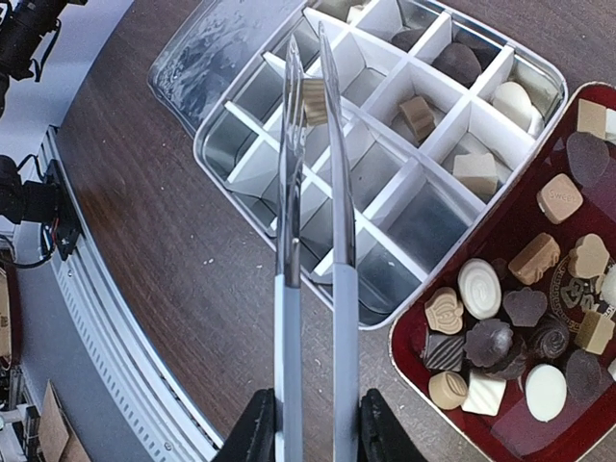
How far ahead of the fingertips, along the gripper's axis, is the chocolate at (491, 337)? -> 61 mm.
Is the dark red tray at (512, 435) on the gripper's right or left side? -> Right.
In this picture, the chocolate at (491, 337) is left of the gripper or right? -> Right.
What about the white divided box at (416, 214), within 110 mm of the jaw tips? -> No.
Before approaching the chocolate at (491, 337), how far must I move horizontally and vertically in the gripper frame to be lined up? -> Right: 101 mm, then down: 35 mm.
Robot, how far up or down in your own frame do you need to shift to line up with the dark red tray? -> Down: 106 mm.
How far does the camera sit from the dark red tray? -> 161 mm.
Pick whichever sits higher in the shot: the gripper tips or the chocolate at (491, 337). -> The chocolate at (491, 337).
